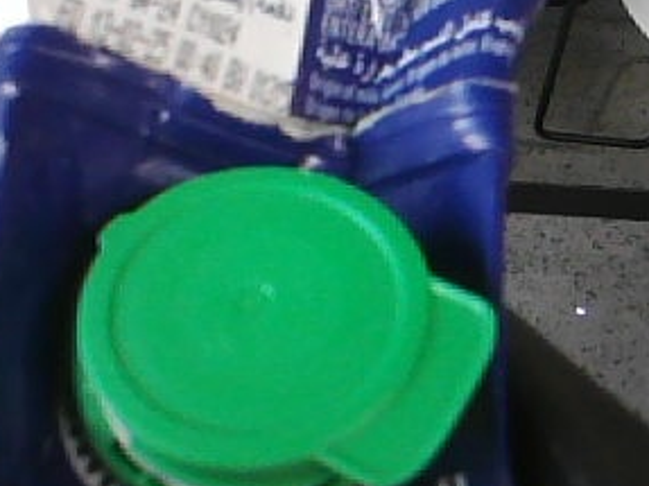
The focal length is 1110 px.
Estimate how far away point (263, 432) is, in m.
0.081
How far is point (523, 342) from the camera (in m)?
0.103
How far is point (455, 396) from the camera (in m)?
0.085
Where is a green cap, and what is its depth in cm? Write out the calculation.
Position in the image: (279, 360)
Endpoints: (123, 217), (401, 482)
Span in pixels = sqrt((401 - 123)^2 + (482 - 217)^2) = 384 px
True span ≈ 2.9 cm
Depth = focal length * true span / span in pixels = 1110 * 2.9 / 384 = 8.4 cm
